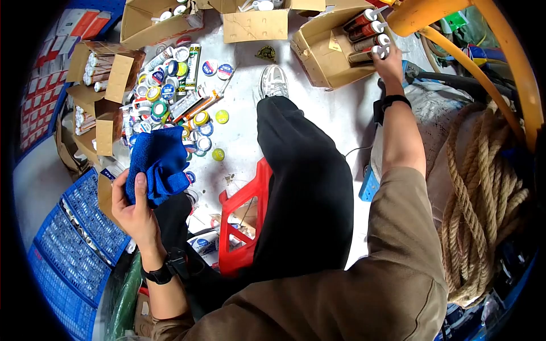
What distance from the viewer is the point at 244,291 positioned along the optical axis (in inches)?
10.49

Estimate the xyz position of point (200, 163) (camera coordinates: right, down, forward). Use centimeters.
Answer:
(-41.3, -2.5, 81.6)

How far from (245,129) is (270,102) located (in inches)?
12.36

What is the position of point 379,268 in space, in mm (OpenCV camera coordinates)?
(112, 116, 154)

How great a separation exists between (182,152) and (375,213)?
0.35 meters

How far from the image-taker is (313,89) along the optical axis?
692 mm

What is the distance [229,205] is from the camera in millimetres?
762

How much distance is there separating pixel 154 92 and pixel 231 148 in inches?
17.60

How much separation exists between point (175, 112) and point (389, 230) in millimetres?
788

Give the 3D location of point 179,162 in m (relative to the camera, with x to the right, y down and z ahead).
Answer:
(-0.178, -0.010, 0.268)

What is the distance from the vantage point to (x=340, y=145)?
82.5 centimetres

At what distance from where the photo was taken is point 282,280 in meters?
0.27

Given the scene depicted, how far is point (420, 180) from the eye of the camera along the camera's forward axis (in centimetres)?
21.3

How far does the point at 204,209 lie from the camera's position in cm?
95.8

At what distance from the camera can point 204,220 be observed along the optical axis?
3.220ft

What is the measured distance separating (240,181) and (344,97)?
655 millimetres

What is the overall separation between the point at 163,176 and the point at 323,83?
486 millimetres

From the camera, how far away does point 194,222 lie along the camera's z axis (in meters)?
0.98
